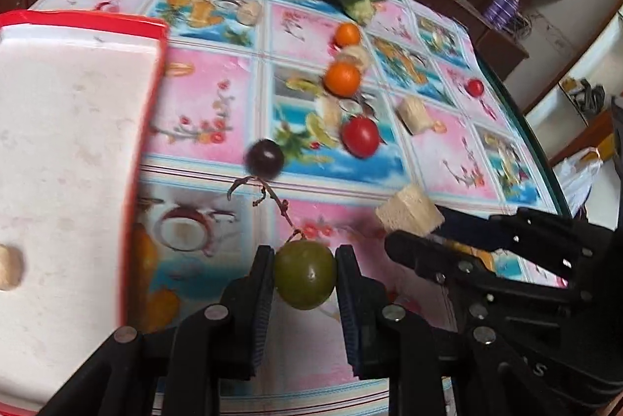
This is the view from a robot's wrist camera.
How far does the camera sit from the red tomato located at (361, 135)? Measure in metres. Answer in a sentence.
From where the picture was taken, the red tomato located at (361, 135) is about 0.235 metres away.
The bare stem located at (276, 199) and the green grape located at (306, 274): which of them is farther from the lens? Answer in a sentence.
Comparing how far the bare stem located at (276, 199) and the green grape located at (306, 274) are from the camera, the farther is the bare stem.
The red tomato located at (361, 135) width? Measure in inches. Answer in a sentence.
The true width of the red tomato located at (361, 135) is 1.2 inches.
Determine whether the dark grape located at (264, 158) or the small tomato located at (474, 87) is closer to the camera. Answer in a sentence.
From the camera's viewpoint, the closer of the dark grape located at (264, 158) and the small tomato located at (474, 87) is the dark grape.
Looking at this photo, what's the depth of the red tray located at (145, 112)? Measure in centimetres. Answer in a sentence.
In camera coordinates, the red tray located at (145, 112) has a depth of 16.7 centimetres.
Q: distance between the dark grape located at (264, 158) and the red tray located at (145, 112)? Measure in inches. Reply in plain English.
Straight-line distance, the dark grape located at (264, 158) to the red tray located at (145, 112): 3.2 inches.
